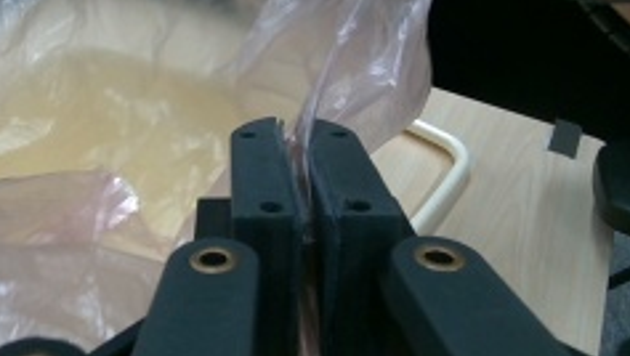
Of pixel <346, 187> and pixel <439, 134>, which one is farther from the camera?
pixel <439, 134>
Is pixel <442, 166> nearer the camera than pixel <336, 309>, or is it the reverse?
pixel <336, 309>
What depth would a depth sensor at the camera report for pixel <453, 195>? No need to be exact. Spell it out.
four hundred thirty millimetres
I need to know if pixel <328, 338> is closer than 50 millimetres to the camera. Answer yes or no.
no
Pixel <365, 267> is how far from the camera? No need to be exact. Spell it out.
eighty-three millimetres
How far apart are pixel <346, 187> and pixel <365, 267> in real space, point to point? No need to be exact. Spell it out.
twelve millimetres
